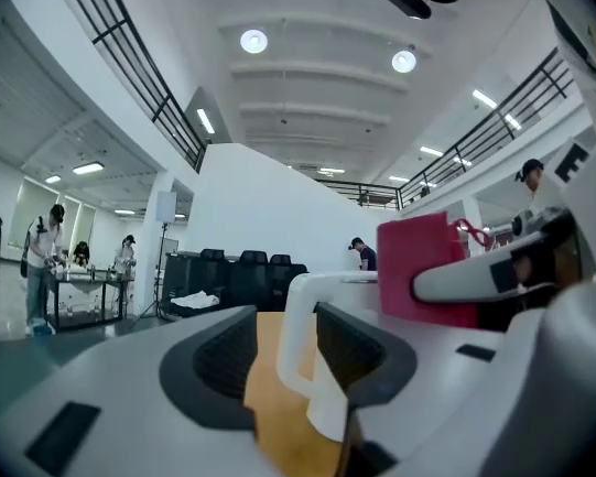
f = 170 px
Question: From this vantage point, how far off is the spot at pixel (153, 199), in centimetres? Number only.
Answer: 215.3

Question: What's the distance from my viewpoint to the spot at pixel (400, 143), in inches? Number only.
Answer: 184.7

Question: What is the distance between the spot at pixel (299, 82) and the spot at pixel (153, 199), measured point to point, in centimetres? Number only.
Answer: 474.4

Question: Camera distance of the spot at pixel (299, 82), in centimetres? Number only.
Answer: 354.1

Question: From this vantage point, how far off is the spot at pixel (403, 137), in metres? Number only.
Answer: 4.446

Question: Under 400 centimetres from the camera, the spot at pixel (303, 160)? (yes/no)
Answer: no

